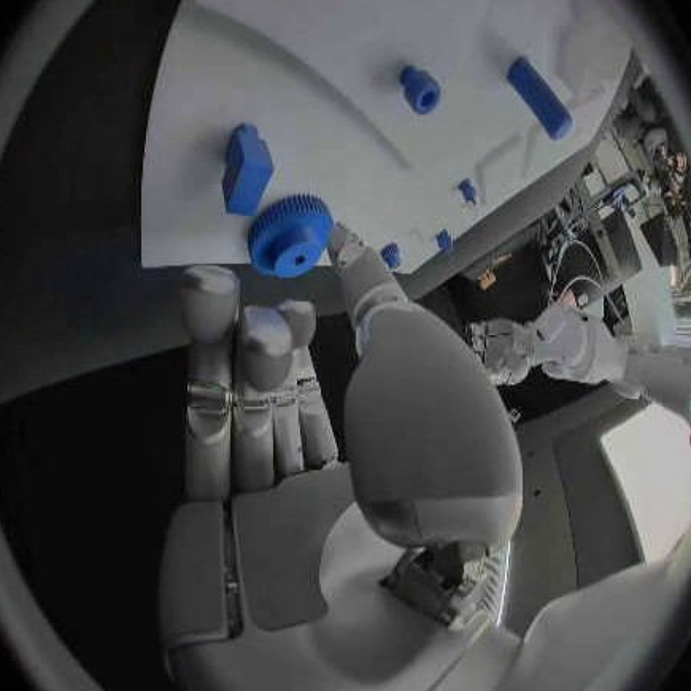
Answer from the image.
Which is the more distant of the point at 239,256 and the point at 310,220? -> point at 239,256
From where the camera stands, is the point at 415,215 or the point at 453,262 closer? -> point at 415,215
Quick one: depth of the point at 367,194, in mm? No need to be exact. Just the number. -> 142
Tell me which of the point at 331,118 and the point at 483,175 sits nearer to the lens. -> point at 331,118
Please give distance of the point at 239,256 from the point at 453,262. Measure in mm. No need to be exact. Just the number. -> 527
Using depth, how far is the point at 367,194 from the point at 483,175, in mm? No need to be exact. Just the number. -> 131
